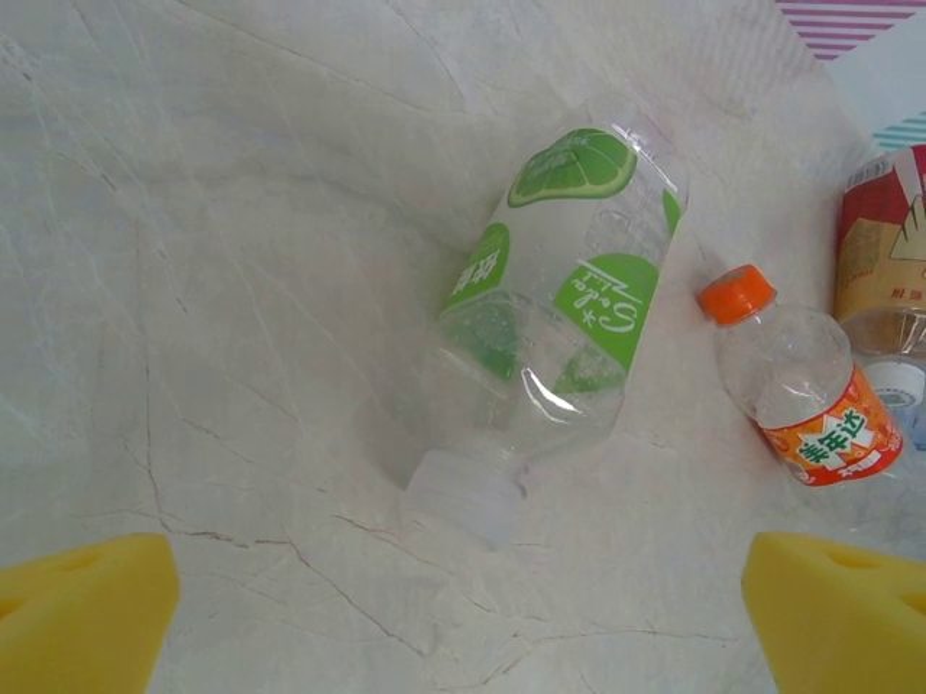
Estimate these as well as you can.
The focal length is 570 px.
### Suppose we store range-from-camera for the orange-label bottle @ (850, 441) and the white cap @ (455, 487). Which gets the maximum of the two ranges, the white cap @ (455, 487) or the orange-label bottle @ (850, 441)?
the orange-label bottle

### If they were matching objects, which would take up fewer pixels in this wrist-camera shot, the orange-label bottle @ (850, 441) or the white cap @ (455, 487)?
the orange-label bottle

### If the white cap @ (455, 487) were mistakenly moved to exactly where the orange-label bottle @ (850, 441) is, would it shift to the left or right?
right

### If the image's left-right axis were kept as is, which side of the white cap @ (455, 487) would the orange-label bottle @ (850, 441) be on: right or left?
right

